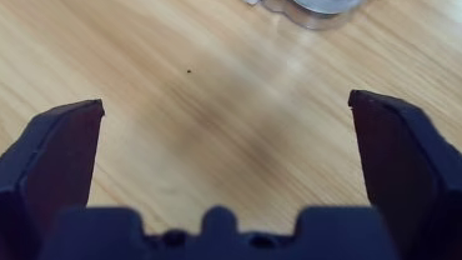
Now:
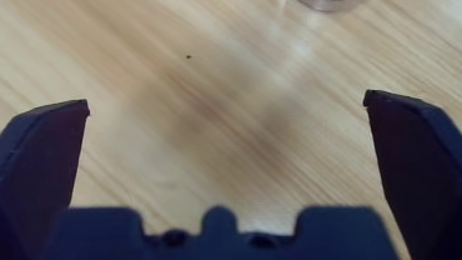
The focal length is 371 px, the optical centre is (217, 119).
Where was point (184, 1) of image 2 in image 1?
[184, 21]
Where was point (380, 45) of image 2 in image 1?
[366, 60]
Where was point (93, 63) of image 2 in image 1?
[100, 77]
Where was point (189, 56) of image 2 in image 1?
[189, 71]
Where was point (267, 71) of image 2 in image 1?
[262, 85]
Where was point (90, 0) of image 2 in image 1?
[98, 20]
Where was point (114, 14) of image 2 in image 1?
[120, 33]
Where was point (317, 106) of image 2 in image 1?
[309, 117]
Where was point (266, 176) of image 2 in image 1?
[262, 182]
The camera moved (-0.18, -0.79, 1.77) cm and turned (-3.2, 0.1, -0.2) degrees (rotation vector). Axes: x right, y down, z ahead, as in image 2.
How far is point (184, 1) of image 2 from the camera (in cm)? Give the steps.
Match in image 1: (184, 21)
Lens distortion: small
Corrected for the turn = (184, 21) rotated by (3.2, -0.1, 0.2) degrees = (183, -2)
Disparity in y = -2 − 1 = -3 px, too small to triangulate
Estimated depth ≈ 27.4 cm
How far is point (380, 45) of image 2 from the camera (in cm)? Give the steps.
Match in image 1: (366, 60)
Lens distortion: small
Corrected for the turn = (366, 60) rotated by (3.2, -0.1, 0.2) degrees = (367, 39)
Disparity in x = 367 − 380 = -13 px
Pixels from centre = 367 − 217 = 150 px
Depth = (focal length × move right − pixels from centre × move ahead) / disparity = (371 × (-0.18) − 150 × 1.77) / (-13) = (-66.78 − 265.5) / (-13) = -332.28 / (-13) = 25.6 cm
